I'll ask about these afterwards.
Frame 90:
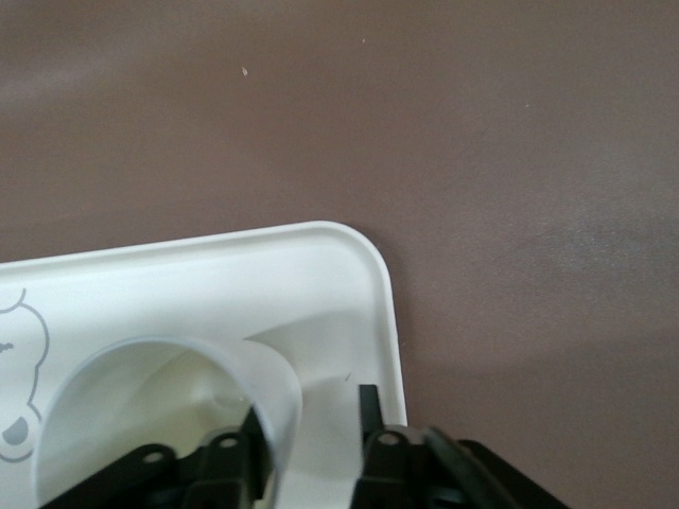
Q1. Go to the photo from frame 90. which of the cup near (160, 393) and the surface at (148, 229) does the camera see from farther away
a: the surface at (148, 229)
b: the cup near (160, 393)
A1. a: the surface at (148, 229)

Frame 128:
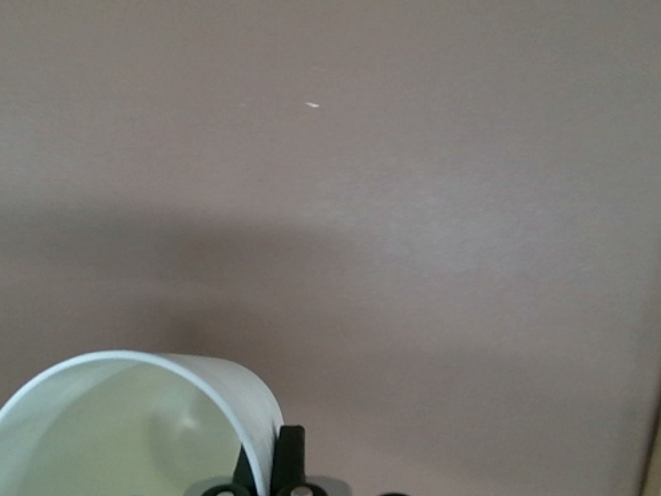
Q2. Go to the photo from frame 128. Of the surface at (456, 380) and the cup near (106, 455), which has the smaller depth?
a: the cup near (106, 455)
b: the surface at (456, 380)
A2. a: the cup near (106, 455)

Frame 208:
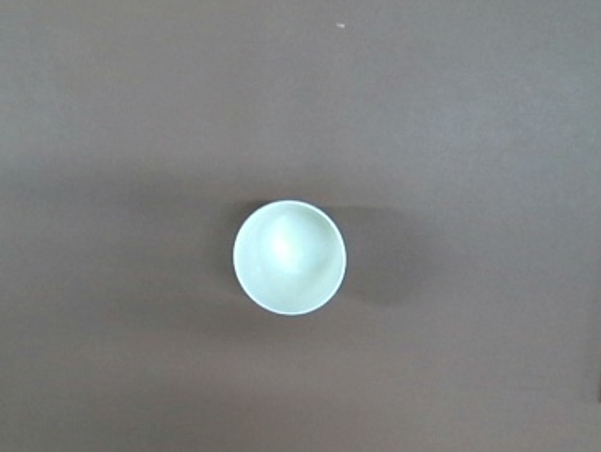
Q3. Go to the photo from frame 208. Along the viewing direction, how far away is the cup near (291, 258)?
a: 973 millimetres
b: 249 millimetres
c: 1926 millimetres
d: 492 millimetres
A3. d: 492 millimetres

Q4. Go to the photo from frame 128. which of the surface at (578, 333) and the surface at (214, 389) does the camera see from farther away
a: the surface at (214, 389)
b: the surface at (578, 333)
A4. b: the surface at (578, 333)

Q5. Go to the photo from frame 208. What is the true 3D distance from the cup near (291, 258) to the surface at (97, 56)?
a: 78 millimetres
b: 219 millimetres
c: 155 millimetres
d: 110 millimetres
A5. b: 219 millimetres

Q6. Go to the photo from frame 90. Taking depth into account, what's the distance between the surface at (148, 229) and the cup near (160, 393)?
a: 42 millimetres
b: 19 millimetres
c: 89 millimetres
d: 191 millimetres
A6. c: 89 millimetres

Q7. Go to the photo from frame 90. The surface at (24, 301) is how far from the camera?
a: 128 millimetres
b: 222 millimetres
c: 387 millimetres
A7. b: 222 millimetres

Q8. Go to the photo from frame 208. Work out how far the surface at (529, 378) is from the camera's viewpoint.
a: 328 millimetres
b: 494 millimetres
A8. b: 494 millimetres

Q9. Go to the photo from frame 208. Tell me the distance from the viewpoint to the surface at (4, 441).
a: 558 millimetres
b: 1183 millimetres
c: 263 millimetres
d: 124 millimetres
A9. a: 558 millimetres

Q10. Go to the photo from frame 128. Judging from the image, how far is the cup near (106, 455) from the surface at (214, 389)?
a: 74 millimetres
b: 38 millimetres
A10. a: 74 millimetres

